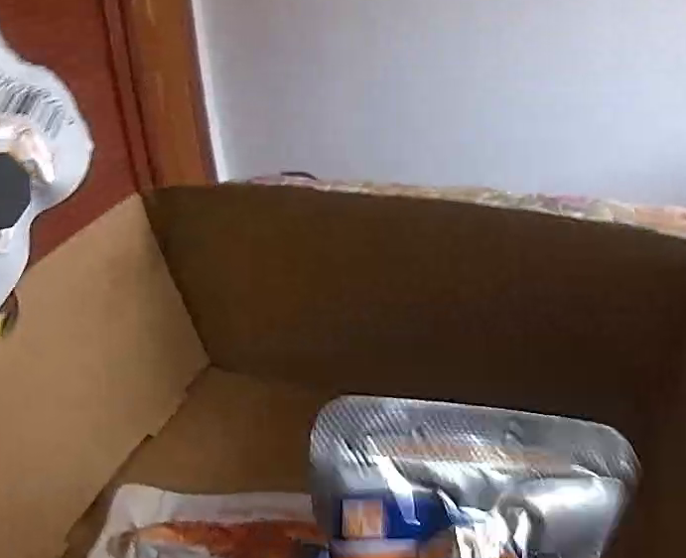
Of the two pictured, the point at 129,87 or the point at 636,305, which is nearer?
the point at 636,305

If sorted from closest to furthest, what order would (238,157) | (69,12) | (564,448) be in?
(564,448) → (69,12) → (238,157)

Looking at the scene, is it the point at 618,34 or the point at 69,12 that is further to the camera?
the point at 618,34

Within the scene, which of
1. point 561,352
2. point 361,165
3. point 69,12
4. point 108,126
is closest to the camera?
point 561,352

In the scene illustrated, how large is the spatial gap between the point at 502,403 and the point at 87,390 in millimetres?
220

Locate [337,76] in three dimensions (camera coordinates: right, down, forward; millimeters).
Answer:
(-36, -706, 2055)

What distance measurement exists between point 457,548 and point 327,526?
27 millimetres

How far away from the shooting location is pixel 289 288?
13.00 inches

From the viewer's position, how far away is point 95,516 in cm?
28.9

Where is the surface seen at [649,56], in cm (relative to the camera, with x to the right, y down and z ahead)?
(87.4, -71.3, 159.1)

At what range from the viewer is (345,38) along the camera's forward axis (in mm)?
1973

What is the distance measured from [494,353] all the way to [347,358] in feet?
0.277

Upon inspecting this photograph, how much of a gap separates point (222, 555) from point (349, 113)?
1993 mm

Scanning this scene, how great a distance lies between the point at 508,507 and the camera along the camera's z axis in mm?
111

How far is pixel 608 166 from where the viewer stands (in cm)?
182.2

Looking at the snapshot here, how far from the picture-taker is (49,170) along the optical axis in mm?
153

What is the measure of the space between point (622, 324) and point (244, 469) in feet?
0.666

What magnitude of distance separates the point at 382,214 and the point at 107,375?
0.171 meters

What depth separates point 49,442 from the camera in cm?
27.9

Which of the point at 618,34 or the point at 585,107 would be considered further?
the point at 585,107

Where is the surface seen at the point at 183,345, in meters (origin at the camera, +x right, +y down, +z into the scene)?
(-0.099, 0.038, 0.369)

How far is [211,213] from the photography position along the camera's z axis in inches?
13.04

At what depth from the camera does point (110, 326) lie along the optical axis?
1.049ft
